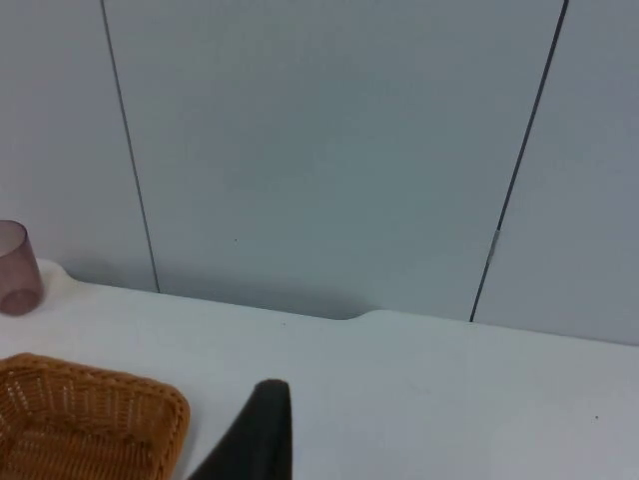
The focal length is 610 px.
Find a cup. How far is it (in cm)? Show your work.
Pixel: (19, 269)
Edge pixels: (22, 225), (22, 314)
Size in pixels = 314 - 225 = 89 px
Actual size: about 10.7 cm
Depth = focal length * actual size / size in pixels = 610 * 10.7 / 89 = 73.3 cm
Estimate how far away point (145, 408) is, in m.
0.583
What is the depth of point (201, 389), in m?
0.658
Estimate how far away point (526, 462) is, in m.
0.609
